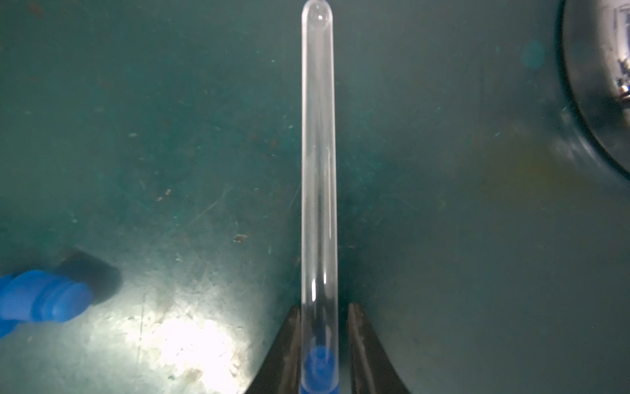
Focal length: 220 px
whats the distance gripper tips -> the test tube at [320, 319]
around 0.1 inches
